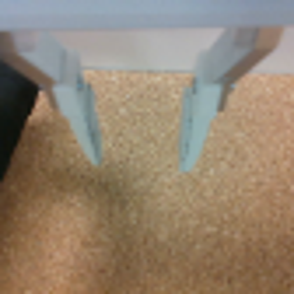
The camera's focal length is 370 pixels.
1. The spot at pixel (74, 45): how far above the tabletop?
about 25 mm
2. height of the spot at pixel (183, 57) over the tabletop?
about 16 mm
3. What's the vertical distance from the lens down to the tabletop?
about 277 mm
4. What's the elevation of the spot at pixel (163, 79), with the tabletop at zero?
about 0 mm
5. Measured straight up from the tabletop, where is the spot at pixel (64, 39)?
about 31 mm
